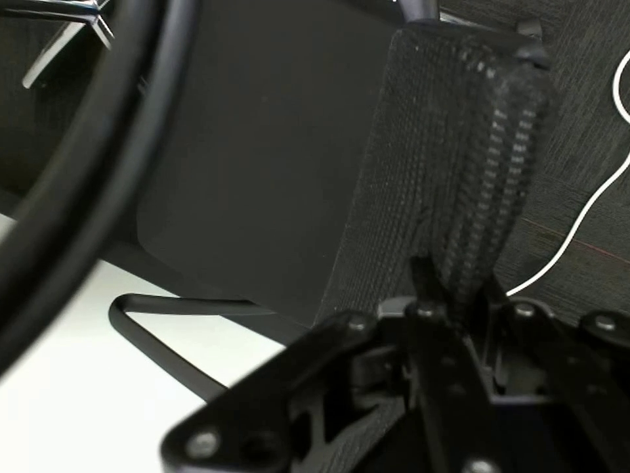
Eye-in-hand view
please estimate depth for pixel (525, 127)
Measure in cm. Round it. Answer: 12
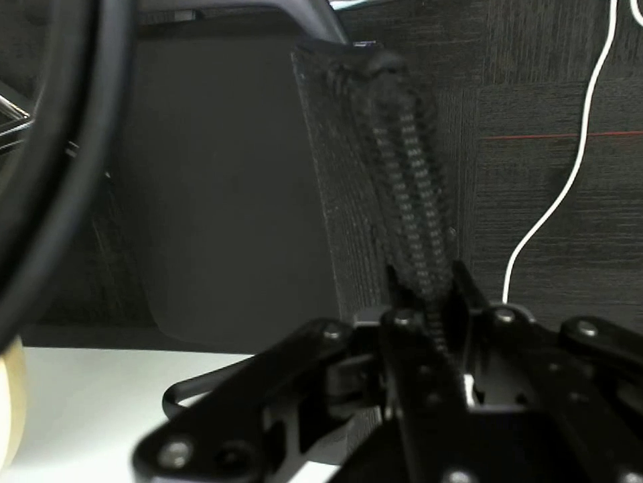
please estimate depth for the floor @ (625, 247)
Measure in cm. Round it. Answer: 113
